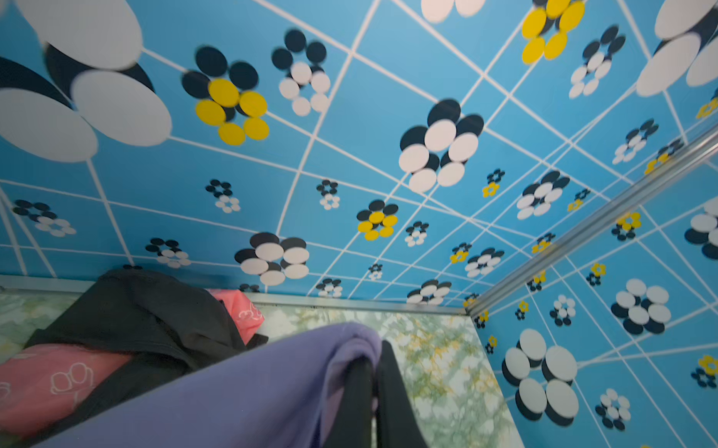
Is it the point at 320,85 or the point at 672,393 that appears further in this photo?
the point at 672,393

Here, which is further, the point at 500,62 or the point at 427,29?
the point at 500,62

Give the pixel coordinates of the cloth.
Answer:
(247, 400)

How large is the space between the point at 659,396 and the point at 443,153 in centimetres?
70.2

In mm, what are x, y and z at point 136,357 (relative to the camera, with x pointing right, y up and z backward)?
(-314, -175, -394)

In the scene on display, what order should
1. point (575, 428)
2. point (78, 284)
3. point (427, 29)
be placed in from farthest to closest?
point (575, 428), point (78, 284), point (427, 29)

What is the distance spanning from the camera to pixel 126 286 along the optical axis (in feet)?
1.608

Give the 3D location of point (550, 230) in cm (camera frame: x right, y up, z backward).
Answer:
(54.0, -1.6, -70.6)

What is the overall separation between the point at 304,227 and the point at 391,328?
40.5 cm

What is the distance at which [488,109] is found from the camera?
1.323 feet

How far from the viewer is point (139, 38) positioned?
10.80 inches

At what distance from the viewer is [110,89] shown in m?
0.304

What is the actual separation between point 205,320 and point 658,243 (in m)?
0.981

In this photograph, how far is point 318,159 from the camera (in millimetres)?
419

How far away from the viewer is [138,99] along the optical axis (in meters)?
0.316

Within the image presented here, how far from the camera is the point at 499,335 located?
89.1cm

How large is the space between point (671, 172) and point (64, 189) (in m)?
1.163

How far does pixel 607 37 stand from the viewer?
351 millimetres
